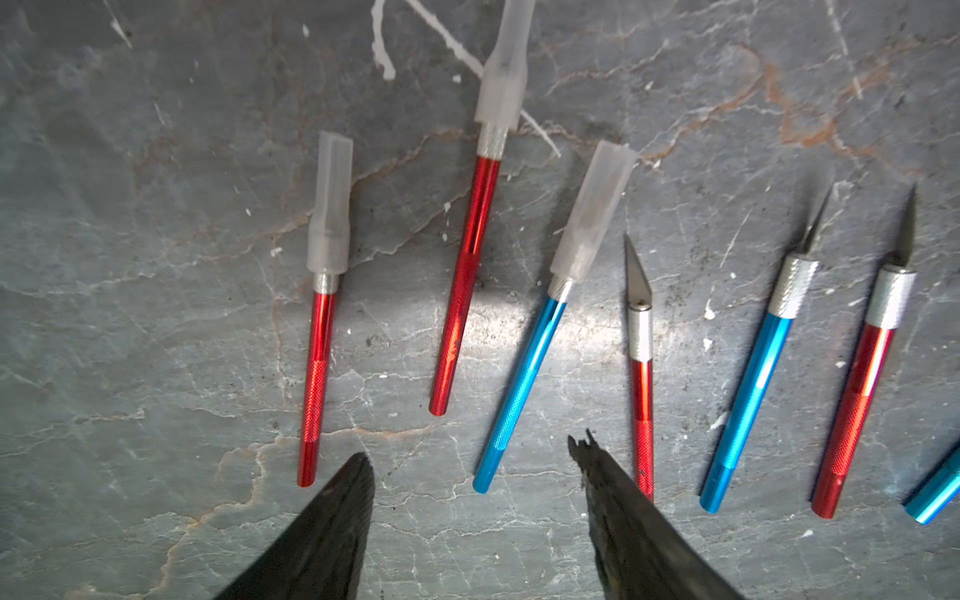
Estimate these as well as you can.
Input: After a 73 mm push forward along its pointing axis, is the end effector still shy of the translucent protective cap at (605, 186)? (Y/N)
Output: N
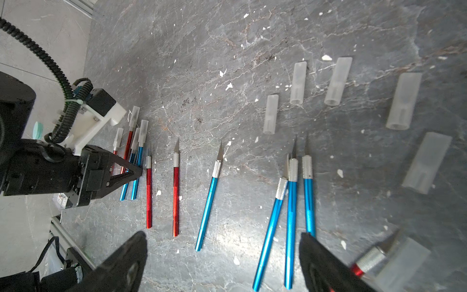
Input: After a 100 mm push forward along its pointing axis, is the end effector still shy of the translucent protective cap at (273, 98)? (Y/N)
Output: Y
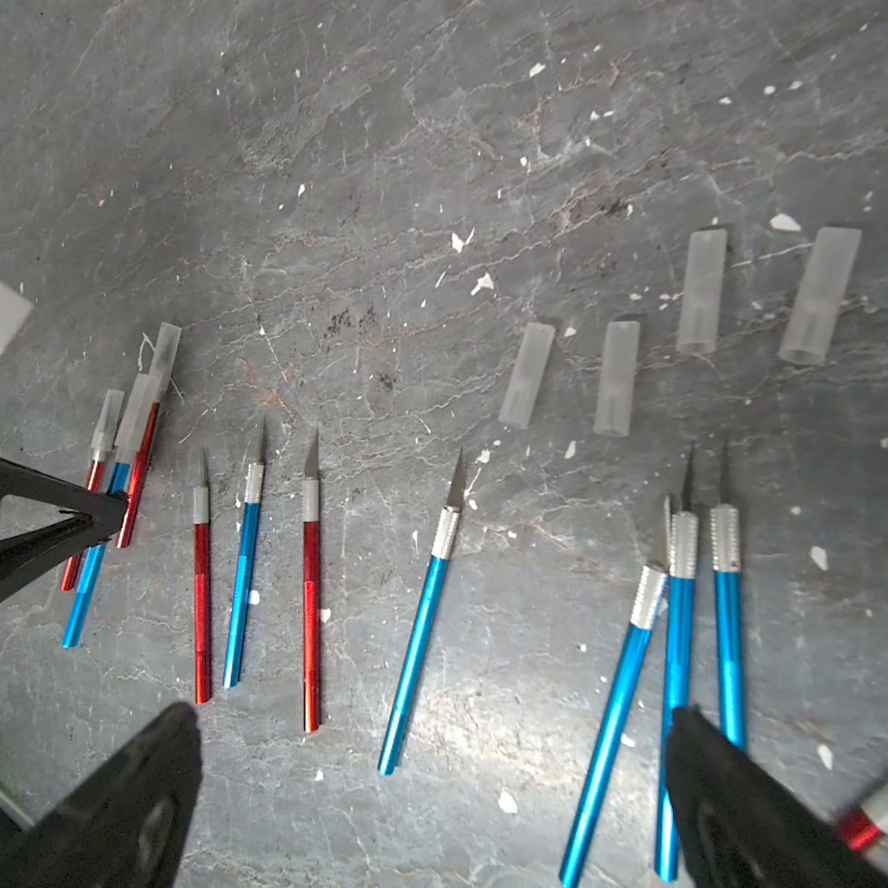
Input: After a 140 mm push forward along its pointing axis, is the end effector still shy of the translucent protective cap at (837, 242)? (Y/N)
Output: N
